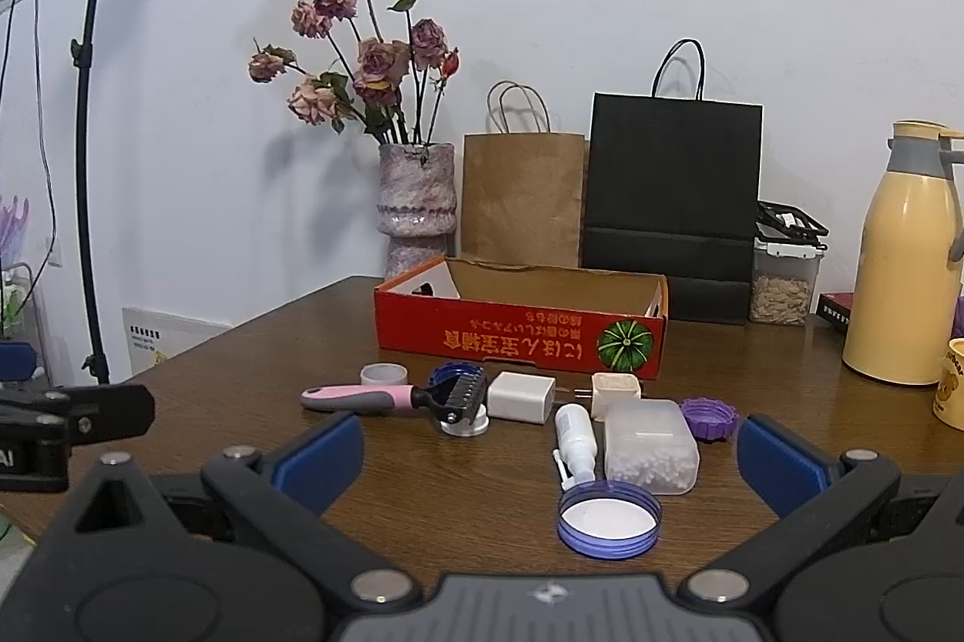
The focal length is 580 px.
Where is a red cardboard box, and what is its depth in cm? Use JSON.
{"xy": [522, 339], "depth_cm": 61.2}
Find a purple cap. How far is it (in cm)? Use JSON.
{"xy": [710, 419], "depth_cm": 46.5}
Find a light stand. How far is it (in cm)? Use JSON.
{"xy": [82, 99], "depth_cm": 70.8}
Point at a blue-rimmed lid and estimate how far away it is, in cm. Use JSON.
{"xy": [608, 519], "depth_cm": 34.6}
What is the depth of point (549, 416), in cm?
49.7
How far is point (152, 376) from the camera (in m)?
0.508
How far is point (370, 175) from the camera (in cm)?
100.0
